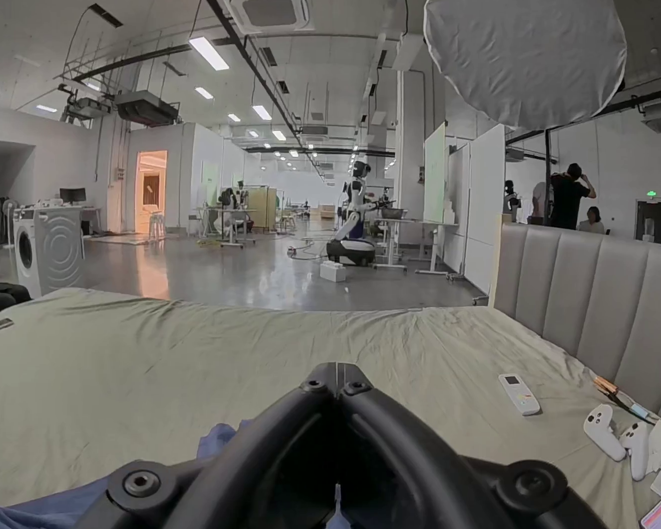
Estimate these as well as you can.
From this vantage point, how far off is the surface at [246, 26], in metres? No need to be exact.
2.70 m
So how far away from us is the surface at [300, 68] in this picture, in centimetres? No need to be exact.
606 cm
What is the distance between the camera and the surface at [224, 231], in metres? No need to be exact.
6.07 m
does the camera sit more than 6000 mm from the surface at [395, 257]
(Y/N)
N
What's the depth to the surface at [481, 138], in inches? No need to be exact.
107 in
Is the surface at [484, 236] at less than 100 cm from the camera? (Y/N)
N
